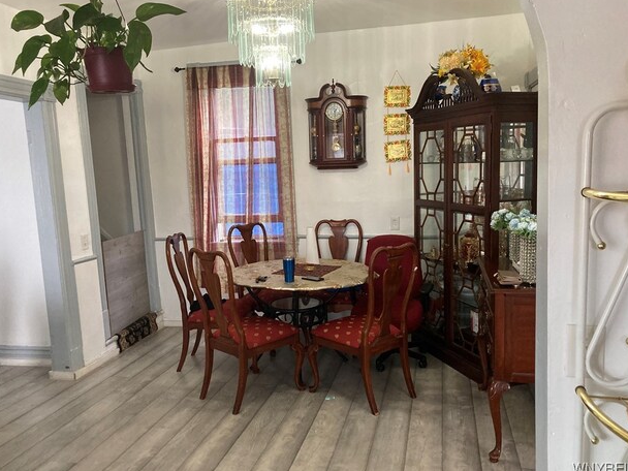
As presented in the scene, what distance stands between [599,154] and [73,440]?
283cm

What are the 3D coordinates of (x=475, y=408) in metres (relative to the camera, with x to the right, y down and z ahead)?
(0.95, 1.02, 2.91)

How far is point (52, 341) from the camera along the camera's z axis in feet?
11.4

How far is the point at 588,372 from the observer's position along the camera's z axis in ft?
3.75

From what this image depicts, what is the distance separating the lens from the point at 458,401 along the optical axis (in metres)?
3.01

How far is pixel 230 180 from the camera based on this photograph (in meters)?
4.28

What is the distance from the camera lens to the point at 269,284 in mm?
3111

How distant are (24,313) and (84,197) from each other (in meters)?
1.03

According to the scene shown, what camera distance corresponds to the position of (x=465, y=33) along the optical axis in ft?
12.5

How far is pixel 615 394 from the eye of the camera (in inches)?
45.7

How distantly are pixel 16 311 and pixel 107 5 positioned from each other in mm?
2355

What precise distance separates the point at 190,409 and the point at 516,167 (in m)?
2.51

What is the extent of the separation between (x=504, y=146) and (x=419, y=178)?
32.4 inches

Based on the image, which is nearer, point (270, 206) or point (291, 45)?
point (291, 45)

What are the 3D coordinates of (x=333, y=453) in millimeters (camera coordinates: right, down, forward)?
(97, 1105, 2496)

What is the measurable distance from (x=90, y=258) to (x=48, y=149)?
0.85 metres

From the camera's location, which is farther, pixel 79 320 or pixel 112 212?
pixel 112 212

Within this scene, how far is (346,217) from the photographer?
13.8 ft

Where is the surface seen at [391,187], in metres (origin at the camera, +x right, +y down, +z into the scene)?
(0.64, -0.40, 4.08)

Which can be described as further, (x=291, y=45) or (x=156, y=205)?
(x=156, y=205)

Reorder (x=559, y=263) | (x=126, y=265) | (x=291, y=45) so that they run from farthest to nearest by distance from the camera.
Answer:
(x=126, y=265) > (x=291, y=45) > (x=559, y=263)

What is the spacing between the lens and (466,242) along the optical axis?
129 inches

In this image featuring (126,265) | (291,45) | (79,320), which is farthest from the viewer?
(126,265)
